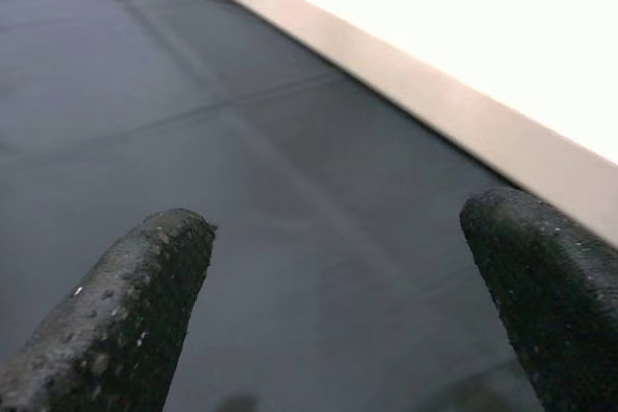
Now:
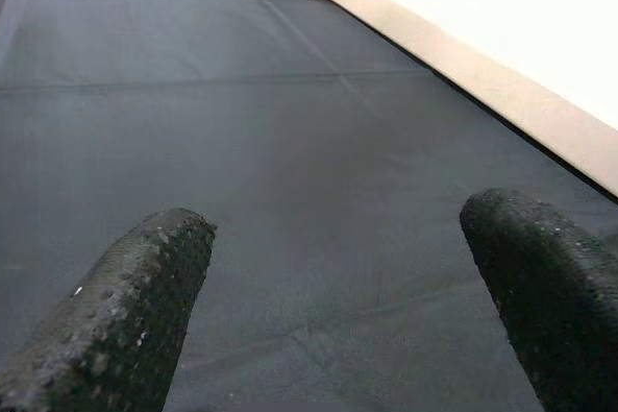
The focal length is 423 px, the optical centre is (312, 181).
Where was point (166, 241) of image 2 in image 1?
on the gripper
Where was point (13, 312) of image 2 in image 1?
out of view
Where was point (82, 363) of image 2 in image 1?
on the gripper
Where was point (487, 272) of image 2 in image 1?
on the gripper
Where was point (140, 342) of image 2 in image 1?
on the gripper
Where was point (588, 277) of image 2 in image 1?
on the gripper
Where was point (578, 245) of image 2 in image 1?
on the gripper
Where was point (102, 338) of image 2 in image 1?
on the gripper
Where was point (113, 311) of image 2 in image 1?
on the gripper
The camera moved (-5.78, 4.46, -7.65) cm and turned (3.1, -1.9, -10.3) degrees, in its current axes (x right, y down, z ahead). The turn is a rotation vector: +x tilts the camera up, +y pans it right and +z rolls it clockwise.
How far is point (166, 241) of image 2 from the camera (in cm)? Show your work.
In image 1: it moves with the camera, so can't triangulate
Depth ~ 7.7 cm
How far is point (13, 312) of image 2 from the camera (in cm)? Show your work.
In image 1: out of view, so can't triangulate
Depth ~ 14.8 cm
